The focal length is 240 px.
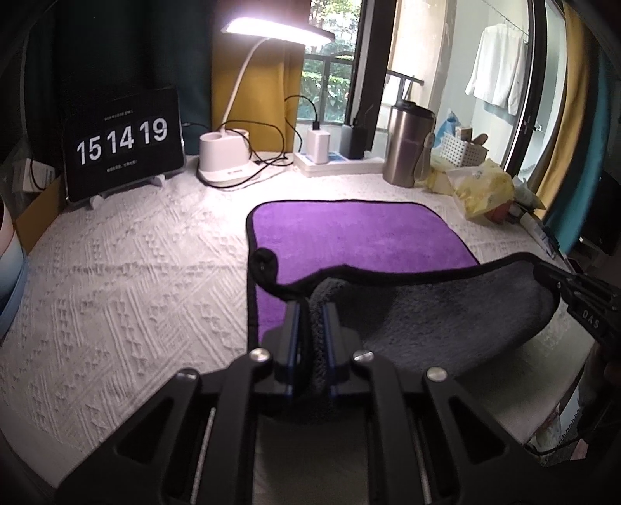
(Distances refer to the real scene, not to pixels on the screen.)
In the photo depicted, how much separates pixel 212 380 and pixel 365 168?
1.523 feet

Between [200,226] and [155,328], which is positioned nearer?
[155,328]

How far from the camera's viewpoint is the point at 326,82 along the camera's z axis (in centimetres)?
167.4

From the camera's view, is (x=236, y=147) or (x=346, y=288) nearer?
(x=346, y=288)

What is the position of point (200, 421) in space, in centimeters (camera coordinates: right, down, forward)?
(-3.5, 5.6, 5.7)

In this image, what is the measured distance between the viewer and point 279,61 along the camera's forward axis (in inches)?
12.22

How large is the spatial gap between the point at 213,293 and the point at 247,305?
0.04 m

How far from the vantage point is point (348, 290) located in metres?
0.14

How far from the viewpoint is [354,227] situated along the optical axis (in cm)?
30.1

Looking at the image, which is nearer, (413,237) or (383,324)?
(383,324)

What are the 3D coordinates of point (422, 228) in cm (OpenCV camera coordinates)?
(16.7, -3.3, 31.8)

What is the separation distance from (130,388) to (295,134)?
513mm

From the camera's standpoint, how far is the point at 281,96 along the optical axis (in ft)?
1.20

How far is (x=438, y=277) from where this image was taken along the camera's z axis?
15.3cm

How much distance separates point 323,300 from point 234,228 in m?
0.19

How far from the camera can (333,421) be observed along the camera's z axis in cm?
9.9

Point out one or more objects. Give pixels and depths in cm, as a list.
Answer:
- white textured tablecloth (128,279): 19.7 cm
- lit desk lamp (229,162): 38.7 cm
- steel tumbler (408,147): 37.8 cm
- tablet clock (122,145): 29.7 cm
- towel (349,236): 28.5 cm
- grey underside (458,311): 13.7 cm

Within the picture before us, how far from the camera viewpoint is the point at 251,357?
77 millimetres
